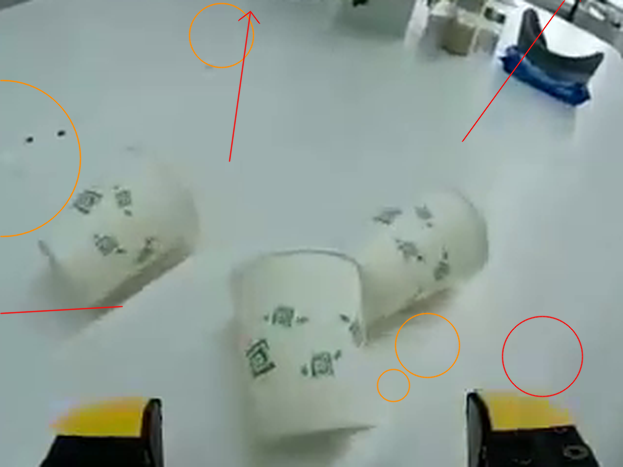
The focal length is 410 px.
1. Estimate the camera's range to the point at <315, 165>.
approximately 35.7 cm
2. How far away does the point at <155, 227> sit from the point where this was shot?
approximately 22.4 cm
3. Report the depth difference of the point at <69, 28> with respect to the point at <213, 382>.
approximately 31.1 cm
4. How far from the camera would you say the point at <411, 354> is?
approximately 24.3 cm
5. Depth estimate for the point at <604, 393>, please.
approximately 23.1 cm
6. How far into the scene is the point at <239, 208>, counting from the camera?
approximately 30.7 cm
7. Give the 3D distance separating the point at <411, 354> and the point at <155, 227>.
approximately 17.0 cm
